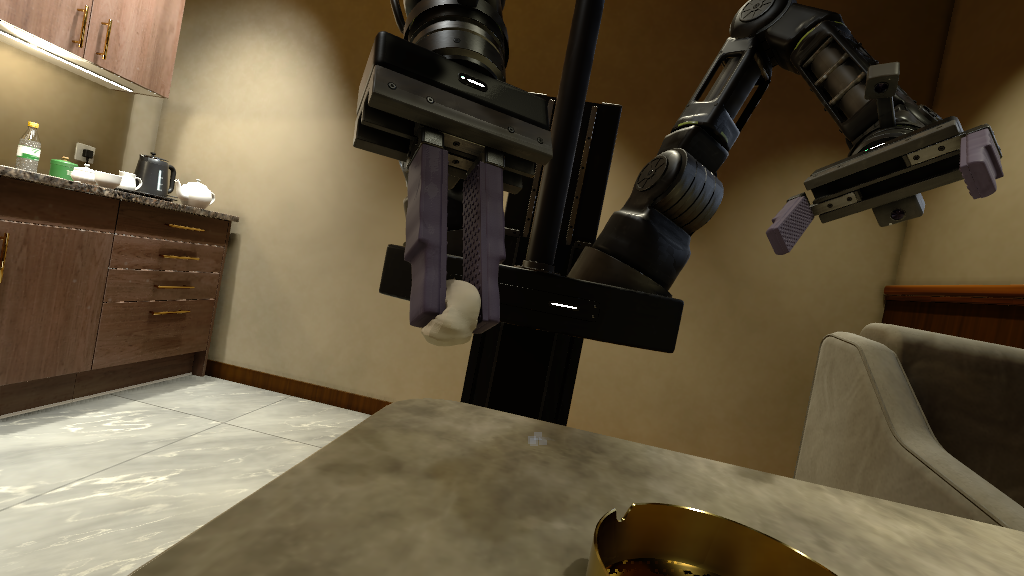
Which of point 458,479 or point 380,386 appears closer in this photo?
point 458,479

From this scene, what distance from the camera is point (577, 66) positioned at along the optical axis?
791 millimetres

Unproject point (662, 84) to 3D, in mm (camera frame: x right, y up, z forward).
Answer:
(748, 1011, 2222)

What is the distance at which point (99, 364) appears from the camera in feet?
6.246

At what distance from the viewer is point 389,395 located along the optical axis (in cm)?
239.6

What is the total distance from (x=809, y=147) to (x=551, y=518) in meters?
2.495

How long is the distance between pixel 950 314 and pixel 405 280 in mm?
2148

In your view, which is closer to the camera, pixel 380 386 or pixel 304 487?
pixel 304 487

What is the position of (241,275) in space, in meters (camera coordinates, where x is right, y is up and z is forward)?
(-1.514, 0.070, 2.501)

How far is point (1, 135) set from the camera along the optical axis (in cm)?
189.5

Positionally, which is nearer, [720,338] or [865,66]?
[865,66]

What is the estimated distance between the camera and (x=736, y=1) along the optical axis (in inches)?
85.78

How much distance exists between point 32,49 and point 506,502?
2790 mm

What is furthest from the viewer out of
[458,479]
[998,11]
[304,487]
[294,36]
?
[294,36]

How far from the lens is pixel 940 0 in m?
2.069

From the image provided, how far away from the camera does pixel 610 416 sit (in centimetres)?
225.4

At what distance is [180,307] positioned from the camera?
7.386ft

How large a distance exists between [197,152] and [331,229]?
922mm

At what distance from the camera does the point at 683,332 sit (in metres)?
2.210

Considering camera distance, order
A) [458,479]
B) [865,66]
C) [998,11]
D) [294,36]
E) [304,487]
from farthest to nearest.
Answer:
1. [294,36]
2. [998,11]
3. [865,66]
4. [458,479]
5. [304,487]

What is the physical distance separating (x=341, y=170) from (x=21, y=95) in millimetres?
1309

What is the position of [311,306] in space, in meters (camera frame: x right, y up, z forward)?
(-1.099, -0.101, 2.450)

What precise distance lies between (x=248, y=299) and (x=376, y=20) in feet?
5.507
